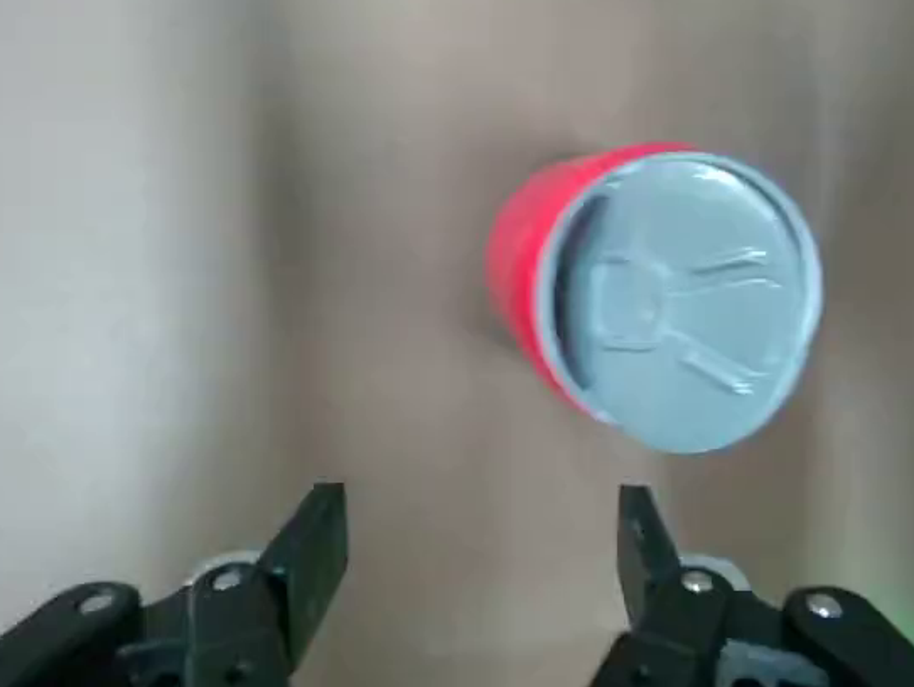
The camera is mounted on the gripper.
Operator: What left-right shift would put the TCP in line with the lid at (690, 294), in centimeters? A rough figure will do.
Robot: right 10
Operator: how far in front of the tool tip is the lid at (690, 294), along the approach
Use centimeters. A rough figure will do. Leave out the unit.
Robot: 23
